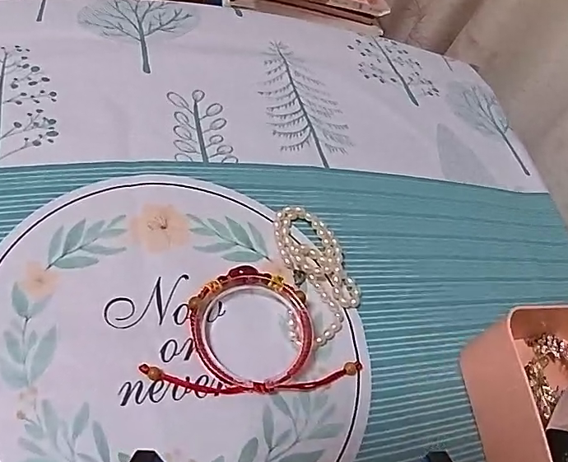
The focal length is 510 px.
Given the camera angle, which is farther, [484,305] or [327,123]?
[327,123]

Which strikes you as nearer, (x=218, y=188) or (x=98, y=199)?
(x=98, y=199)

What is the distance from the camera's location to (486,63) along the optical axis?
615mm

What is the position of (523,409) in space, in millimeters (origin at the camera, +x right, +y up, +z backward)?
(121, -85, -222)

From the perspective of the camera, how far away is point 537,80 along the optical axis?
0.563 m

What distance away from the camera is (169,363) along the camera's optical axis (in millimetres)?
221

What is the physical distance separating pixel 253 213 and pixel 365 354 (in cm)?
10.1

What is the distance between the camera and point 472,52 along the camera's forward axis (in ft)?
2.041

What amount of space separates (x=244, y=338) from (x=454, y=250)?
16.5 centimetres

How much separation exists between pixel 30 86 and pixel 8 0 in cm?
13.1

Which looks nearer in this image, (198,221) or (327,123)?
(198,221)

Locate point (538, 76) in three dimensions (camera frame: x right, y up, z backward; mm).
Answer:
(312, 208, -560)

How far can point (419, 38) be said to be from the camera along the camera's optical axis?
766 millimetres

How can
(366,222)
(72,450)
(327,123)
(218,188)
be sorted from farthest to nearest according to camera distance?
(327,123), (366,222), (218,188), (72,450)

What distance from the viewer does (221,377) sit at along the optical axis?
224 millimetres

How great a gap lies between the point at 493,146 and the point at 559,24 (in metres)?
0.246

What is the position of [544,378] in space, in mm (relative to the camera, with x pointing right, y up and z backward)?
(167, -87, -282)

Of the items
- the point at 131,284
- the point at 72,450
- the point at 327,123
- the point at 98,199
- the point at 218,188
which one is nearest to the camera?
the point at 72,450

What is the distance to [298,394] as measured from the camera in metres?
0.232

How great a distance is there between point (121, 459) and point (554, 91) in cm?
57.8

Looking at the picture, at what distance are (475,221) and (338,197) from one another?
0.367 feet

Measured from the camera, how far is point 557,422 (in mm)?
250

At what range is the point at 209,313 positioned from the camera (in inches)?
9.54
